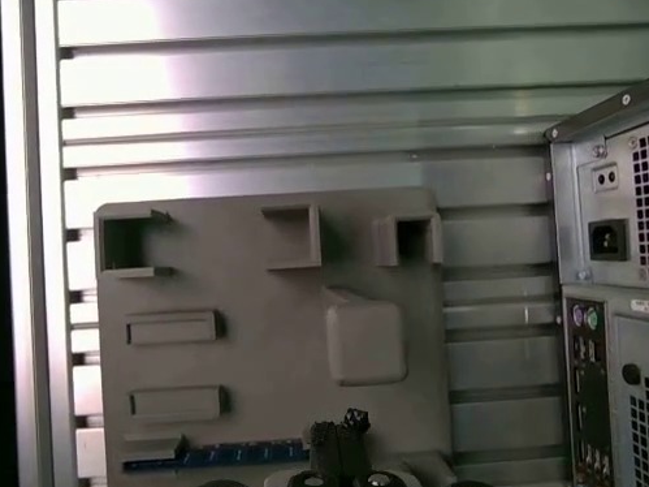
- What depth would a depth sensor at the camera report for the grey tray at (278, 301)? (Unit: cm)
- ~32.3 centimeters
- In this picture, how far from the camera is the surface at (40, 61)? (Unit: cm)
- ~32.3 centimeters
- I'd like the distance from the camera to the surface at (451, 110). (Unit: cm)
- ~34.1 centimeters
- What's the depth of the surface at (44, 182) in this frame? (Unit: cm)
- ~32.2 centimeters
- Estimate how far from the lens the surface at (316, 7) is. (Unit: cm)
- ~33.7 centimeters
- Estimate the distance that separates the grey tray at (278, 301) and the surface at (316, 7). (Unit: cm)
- ~19.3 centimeters
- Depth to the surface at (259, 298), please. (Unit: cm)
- ~32.2 centimeters
